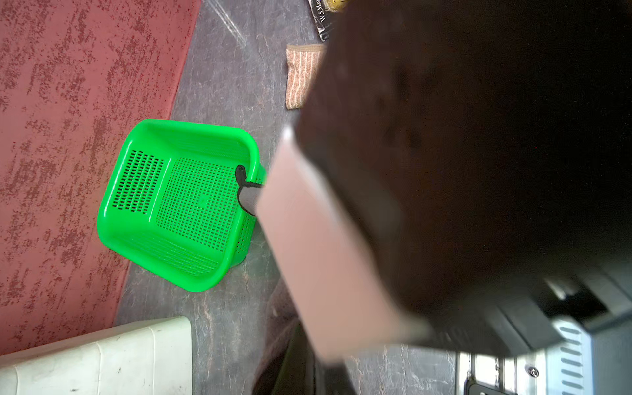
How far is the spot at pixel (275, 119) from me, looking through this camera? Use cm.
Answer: That's 48.9 cm.
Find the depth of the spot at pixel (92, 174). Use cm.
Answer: 50.3 cm.
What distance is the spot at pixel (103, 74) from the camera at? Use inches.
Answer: Close to 20.0 in.
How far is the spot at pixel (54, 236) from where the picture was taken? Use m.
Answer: Looks like 0.452 m.
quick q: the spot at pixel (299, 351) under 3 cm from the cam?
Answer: No.
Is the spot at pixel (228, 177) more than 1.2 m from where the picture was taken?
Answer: No.
